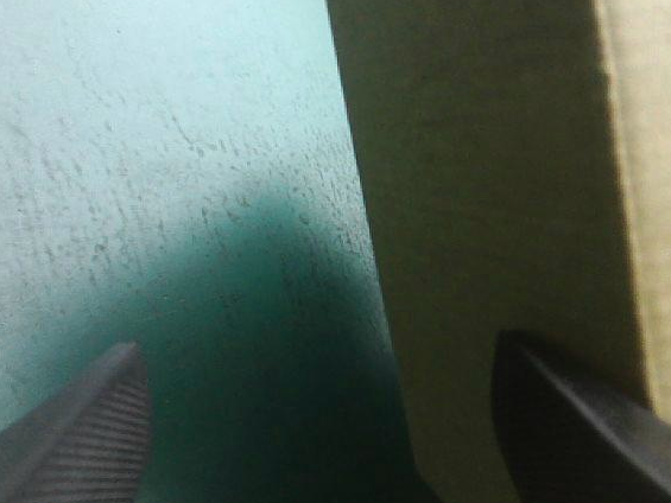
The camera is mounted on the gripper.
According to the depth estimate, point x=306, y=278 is 40.9 centimeters from the camera.
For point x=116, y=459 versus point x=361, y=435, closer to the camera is point x=116, y=459.
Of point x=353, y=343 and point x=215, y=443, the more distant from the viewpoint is point x=353, y=343.
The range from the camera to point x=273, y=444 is 35.3 centimeters.
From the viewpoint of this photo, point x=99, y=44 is 37.8 centimeters away.
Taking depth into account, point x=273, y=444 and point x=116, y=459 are 26.3 centimeters apart.
